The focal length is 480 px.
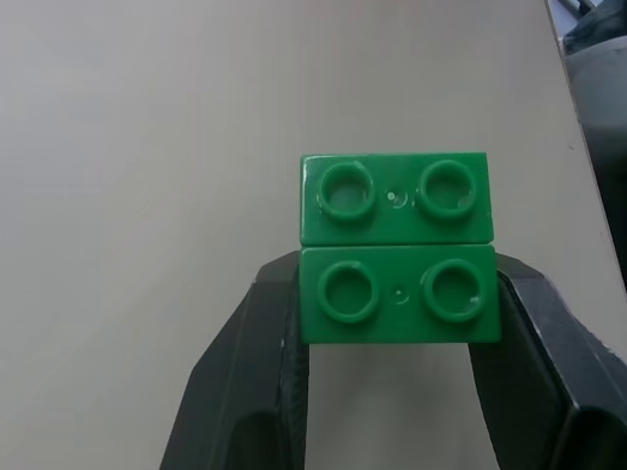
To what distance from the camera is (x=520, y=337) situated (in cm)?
7.1

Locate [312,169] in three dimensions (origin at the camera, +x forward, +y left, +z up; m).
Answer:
(0.087, 0.000, 0.012)

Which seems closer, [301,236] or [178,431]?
[178,431]

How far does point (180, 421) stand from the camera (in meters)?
0.06

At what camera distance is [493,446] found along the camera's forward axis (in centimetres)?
8.0

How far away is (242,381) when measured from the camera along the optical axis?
0.211 ft

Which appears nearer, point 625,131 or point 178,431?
point 178,431

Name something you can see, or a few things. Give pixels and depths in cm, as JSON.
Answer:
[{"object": "green cube", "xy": [398, 252], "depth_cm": 8.2}]

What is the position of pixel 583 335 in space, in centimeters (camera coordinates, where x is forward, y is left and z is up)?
(6.6, -3.9, -1.4)

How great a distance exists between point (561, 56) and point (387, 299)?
4.95 inches

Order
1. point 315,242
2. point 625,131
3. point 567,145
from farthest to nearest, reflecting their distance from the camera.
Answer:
point 625,131 > point 567,145 > point 315,242

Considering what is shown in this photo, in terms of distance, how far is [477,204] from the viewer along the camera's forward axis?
0.08 meters

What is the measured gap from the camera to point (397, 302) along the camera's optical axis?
0.08 m

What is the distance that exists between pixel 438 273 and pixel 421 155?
0.02 metres

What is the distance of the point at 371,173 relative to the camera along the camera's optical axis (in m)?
0.08

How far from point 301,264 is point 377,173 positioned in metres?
0.02

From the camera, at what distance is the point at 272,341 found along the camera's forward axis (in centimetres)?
6.8

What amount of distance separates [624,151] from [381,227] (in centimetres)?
30.9
